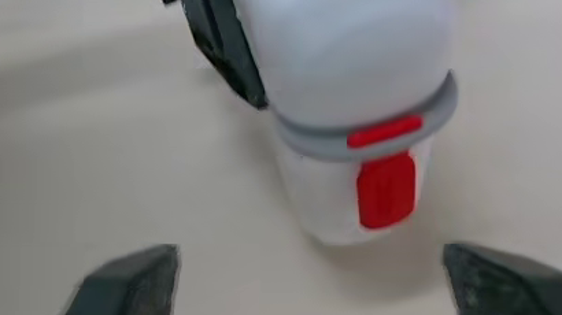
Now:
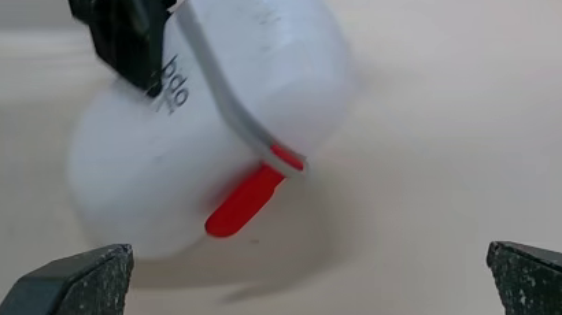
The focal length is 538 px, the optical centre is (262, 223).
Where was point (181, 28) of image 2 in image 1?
moved
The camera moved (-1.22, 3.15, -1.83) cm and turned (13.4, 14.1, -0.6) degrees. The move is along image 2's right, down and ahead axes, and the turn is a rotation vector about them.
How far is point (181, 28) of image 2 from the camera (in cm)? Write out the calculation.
Same point in image 1: it moved, so can't triangulate
Depth by eye ≈ 17.3 cm
